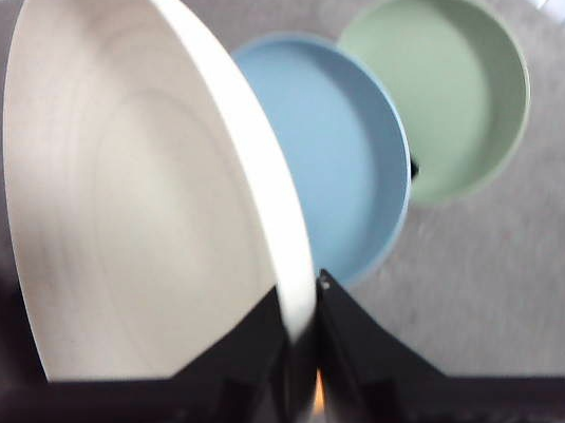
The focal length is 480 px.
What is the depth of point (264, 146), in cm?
10.4
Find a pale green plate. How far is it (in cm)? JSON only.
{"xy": [448, 61], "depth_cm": 43.7}
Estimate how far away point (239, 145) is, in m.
0.096
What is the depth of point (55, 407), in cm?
5.3
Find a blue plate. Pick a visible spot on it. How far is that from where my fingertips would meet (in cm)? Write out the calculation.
Where the fingertips would meet: at (306, 286), depth ≈ 13.3 cm
Blue plate: at (331, 112), depth ≈ 35.6 cm
Forward = object depth − fingertip depth = 35.6 − 13.3 = 22.3 cm
Right of the fingertips ≈ 1.8 cm
Down from the fingertips ≈ -8.5 cm
Distance = √(forward² + right² + down²) = √(22.3² + 1.8² + (-8.5)²) = 23.9 cm
